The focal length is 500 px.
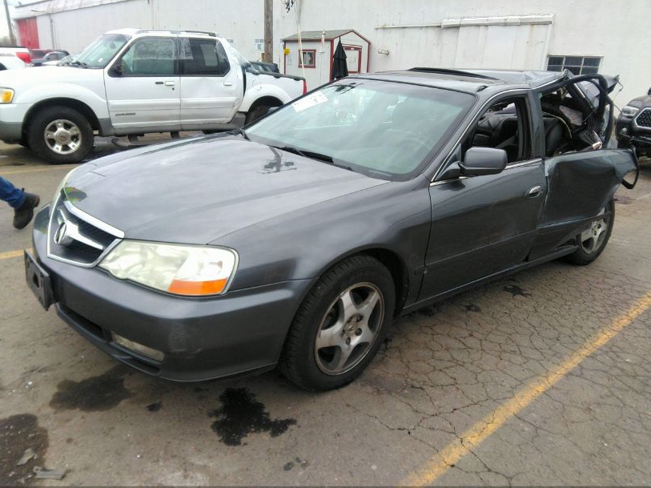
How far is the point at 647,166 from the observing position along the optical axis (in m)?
10.2

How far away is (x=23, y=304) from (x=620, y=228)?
19.9ft

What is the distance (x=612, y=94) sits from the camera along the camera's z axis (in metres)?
13.2

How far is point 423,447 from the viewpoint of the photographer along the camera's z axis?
234 cm

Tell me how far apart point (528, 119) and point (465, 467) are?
7.73ft

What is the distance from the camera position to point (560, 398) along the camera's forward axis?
275 cm

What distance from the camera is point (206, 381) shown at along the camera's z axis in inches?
85.1

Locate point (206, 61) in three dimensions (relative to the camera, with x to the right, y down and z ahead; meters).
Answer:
(-1.91, -2.93, 8.10)

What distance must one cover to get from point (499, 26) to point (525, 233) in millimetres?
13695

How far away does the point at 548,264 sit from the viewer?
15.3 ft

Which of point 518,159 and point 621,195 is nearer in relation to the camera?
point 518,159

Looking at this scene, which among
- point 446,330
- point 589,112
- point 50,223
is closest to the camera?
point 50,223

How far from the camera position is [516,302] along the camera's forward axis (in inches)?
151

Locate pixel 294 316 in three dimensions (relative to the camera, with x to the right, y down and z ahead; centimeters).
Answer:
(-14, 33, 228)

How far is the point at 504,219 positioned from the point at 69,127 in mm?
6470

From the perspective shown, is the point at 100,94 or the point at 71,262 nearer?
the point at 71,262

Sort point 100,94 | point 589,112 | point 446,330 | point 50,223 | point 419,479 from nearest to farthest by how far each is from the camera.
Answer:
point 419,479
point 50,223
point 446,330
point 589,112
point 100,94

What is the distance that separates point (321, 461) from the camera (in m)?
2.20

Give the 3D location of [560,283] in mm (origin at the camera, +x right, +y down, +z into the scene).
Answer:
(1995, 333, 4251)

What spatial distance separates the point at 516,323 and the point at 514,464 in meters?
1.41

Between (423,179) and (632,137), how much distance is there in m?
8.25

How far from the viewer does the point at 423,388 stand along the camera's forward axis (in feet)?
9.04

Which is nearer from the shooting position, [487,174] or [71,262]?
[71,262]
